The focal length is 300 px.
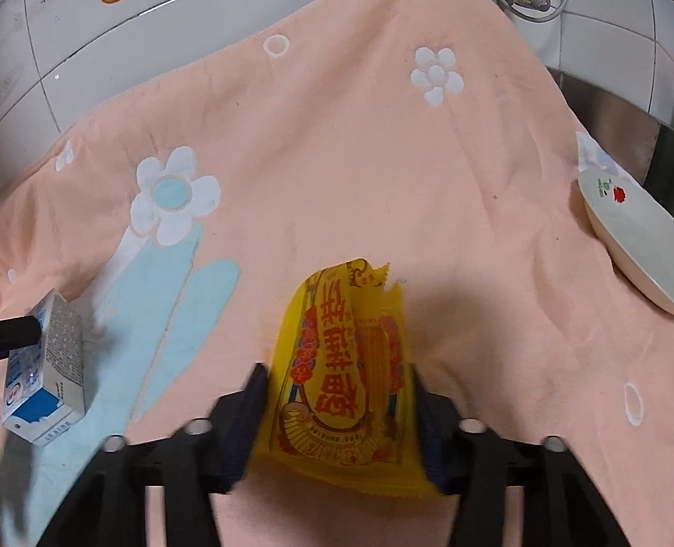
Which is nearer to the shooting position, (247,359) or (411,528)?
(411,528)

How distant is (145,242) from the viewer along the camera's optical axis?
0.803 ft

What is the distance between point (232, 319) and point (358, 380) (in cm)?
10.3

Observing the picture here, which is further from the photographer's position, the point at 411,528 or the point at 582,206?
the point at 582,206

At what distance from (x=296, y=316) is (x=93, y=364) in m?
0.170

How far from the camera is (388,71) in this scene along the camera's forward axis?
7.21 inches

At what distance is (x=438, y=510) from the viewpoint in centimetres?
8.6

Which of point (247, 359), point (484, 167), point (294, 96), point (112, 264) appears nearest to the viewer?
point (247, 359)

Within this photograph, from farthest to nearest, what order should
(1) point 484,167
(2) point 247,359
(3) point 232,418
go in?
(1) point 484,167 > (2) point 247,359 > (3) point 232,418

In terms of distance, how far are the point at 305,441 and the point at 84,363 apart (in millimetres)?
192

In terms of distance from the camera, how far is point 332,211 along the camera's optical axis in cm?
21.1

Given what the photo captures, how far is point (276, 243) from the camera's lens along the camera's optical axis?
8.19 inches

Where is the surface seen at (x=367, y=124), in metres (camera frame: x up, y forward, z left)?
(0.110, 0.200, -0.023)

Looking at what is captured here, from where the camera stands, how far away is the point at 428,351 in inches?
5.45

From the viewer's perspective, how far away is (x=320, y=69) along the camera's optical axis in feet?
0.643

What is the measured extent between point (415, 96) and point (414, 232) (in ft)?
0.334

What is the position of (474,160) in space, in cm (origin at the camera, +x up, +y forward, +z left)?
(7.9, 18.1, -9.4)

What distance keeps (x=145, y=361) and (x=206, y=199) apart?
0.504 feet

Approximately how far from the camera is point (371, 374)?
3.69 inches

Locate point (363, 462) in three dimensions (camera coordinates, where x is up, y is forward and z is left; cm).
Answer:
(-6.1, 8.2, -0.9)

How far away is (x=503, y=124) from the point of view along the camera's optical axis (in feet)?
0.571

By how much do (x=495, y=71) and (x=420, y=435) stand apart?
9.65 inches
